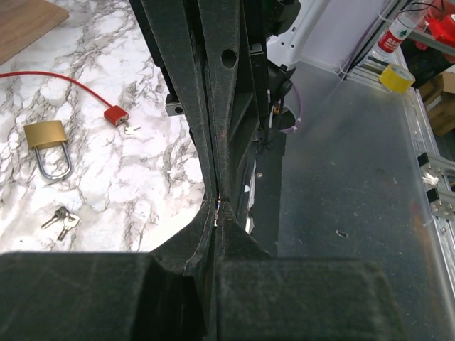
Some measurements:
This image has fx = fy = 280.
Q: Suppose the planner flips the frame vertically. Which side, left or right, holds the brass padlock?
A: left
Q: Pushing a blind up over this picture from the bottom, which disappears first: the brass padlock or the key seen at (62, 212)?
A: the key
